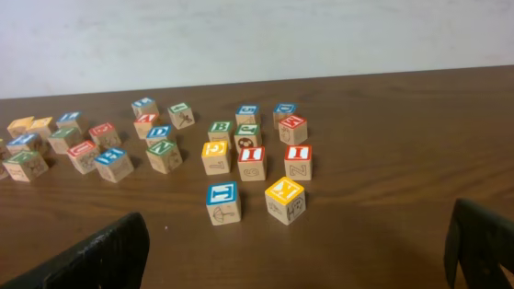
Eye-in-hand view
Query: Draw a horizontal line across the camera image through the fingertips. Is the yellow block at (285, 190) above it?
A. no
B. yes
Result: B
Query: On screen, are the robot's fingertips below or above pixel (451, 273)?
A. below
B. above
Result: B
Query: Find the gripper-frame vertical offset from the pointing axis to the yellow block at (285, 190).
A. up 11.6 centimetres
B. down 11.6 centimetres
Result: B
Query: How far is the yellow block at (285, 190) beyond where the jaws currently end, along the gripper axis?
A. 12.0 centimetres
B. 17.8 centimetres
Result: B
